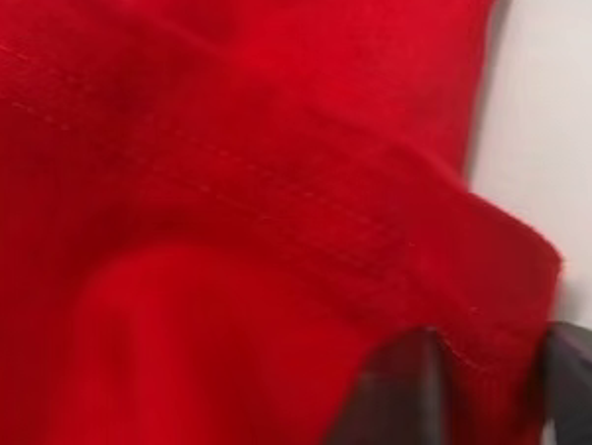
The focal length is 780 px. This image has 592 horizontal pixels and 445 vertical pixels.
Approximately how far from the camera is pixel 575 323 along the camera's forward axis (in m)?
0.094

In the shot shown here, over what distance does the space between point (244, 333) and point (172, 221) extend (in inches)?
0.81

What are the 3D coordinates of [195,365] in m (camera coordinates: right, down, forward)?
(-0.012, 0.018, 0.100)

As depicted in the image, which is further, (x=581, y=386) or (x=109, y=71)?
(x=109, y=71)

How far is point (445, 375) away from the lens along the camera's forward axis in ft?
0.276

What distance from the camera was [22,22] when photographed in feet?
0.382

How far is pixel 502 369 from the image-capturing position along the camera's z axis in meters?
0.089

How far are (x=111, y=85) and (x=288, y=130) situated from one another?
0.026m

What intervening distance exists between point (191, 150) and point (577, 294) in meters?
0.057

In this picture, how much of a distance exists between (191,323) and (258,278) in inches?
0.43

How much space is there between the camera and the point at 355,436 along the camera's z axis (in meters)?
0.072

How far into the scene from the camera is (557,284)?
0.307 feet

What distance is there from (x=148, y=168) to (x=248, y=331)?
0.029 m

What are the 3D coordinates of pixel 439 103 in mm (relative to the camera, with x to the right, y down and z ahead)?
(21, -18, 115)

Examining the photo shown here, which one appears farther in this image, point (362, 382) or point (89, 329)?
point (89, 329)

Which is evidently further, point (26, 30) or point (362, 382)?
point (26, 30)

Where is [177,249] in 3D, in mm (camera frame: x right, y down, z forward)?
(-16, 4, 112)

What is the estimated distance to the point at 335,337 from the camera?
101 millimetres

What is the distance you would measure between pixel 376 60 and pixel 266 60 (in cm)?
1.7

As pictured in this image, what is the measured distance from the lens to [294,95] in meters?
0.116

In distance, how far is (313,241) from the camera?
0.351 ft
